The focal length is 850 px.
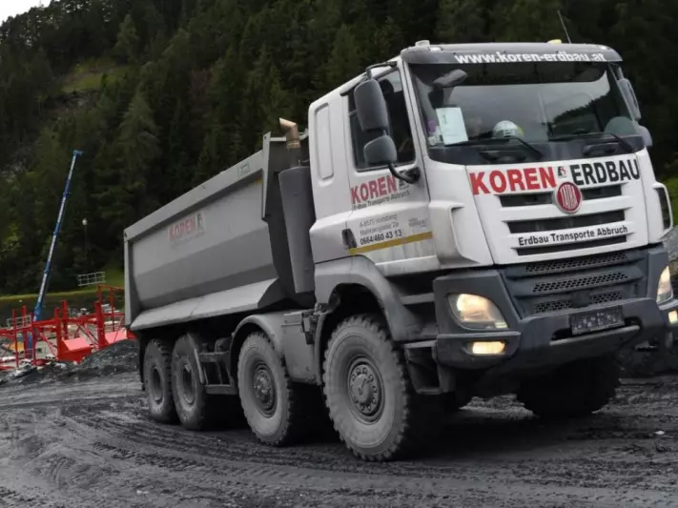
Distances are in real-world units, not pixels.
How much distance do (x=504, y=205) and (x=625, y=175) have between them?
105 cm

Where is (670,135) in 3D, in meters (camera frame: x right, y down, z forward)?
(10.14, -3.61, 26.09)

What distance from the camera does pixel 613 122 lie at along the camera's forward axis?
251 inches

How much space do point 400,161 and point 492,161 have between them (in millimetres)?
672

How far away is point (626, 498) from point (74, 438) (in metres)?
6.97

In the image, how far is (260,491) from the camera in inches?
234

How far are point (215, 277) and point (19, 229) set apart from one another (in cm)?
6327

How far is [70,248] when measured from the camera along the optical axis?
66.0 metres

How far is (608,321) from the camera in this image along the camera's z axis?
5.82 meters

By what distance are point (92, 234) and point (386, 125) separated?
65.6 metres

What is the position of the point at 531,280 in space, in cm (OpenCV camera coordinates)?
(129, 18, 570)

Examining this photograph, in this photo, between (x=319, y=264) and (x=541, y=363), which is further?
(x=319, y=264)

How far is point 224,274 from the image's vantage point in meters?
8.75

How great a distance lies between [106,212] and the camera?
71.0 m

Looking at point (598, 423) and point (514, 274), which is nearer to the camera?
point (514, 274)

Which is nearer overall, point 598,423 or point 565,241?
point 565,241

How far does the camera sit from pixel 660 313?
6.01 m

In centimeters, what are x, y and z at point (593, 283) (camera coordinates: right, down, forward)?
(175, 20, 587)

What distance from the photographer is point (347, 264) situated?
6563 millimetres

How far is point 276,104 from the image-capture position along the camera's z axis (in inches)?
2750

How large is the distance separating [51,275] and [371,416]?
5646cm
